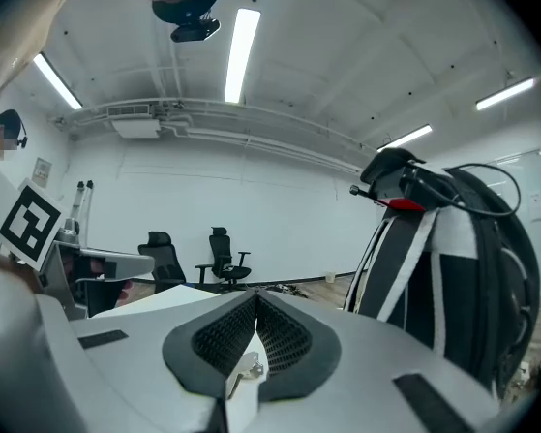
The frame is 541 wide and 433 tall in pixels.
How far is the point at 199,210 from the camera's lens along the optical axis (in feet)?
7.951

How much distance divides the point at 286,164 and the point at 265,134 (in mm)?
793

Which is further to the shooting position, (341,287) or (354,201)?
(354,201)

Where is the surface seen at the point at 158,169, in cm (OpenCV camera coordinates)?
(-207.1, -89.4, 219.4)

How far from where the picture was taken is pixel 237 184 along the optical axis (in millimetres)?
2711

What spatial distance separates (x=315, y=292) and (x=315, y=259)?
0.811m

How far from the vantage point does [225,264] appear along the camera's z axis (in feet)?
7.829

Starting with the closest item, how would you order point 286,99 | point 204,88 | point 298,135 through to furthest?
point 204,88, point 286,99, point 298,135

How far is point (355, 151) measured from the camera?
3.575 meters

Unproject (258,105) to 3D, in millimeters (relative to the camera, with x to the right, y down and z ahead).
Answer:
(-198, -2233, 2500)

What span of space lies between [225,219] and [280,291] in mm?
1564

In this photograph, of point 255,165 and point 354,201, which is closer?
point 255,165

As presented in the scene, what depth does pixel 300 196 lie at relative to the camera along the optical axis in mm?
3163

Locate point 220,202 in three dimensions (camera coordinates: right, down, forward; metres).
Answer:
(-0.921, -0.250, 2.565)

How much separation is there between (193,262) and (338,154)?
13.291 ft

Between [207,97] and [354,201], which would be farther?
[354,201]

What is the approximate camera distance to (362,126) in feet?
9.589

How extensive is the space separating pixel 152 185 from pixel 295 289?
318.4 centimetres

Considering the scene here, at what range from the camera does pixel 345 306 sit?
207 mm

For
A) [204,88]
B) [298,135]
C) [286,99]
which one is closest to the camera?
[204,88]

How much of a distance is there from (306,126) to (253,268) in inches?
122.44

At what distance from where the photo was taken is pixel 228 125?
251.9 centimetres

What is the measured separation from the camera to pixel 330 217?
3383 mm
